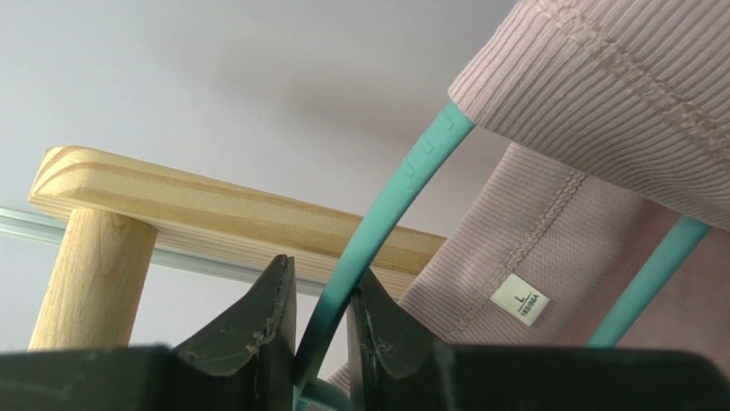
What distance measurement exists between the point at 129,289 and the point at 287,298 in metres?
0.056

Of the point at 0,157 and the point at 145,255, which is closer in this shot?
the point at 145,255

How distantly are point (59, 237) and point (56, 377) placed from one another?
0.661m

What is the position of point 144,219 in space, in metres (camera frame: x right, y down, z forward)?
(-0.069, 0.004, 0.143)

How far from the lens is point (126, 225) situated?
5.56 inches

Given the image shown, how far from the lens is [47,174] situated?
0.138 meters

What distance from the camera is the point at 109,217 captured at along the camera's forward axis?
13.9 cm

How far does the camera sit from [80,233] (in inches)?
5.33

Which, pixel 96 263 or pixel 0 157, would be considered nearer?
pixel 96 263

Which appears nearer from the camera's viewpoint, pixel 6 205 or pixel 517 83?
pixel 517 83

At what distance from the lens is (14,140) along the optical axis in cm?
39.7

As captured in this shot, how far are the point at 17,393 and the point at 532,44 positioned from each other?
0.312ft

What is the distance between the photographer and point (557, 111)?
0.099m

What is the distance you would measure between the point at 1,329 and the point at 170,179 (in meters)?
0.586

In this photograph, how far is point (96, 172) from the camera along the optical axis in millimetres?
136

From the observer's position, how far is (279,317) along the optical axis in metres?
0.102

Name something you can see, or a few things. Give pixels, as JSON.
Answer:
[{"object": "teal hanger", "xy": [380, 220]}]

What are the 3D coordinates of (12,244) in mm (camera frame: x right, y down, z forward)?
(-450, 50, 561)
